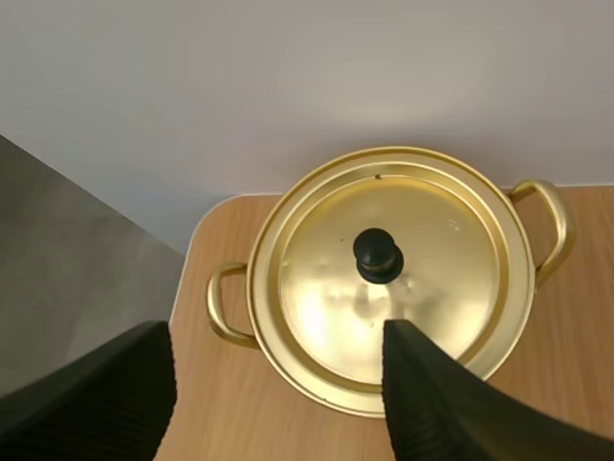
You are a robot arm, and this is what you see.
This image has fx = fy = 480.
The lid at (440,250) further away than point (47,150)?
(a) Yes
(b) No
(b)
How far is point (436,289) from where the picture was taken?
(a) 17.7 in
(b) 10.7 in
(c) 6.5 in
(b)
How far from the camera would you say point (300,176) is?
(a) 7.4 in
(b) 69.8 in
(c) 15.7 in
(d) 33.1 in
(c)
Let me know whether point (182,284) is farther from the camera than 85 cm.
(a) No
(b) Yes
(a)
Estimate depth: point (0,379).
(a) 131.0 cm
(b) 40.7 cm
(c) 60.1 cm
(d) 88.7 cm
(a)
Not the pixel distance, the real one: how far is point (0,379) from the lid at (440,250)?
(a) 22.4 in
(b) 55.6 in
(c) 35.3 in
(b)
